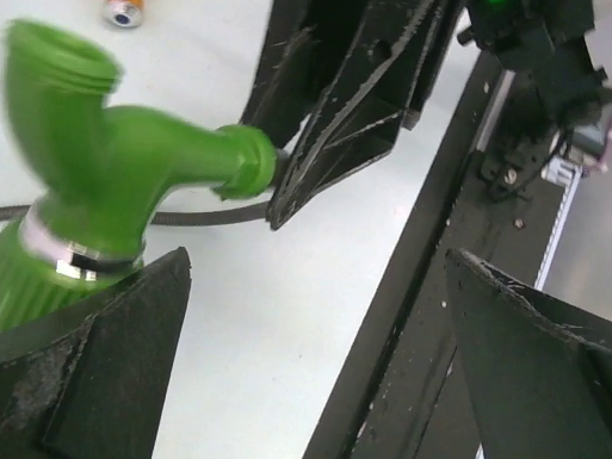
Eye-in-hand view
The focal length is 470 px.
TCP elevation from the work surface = 13.5 inches
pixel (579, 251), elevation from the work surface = 0.0 inches
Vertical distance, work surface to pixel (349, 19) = 12.7 inches
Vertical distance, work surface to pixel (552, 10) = 11.2 inches
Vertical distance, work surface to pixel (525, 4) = 11.2 inches
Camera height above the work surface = 19.3 inches
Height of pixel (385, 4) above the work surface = 13.8 inches
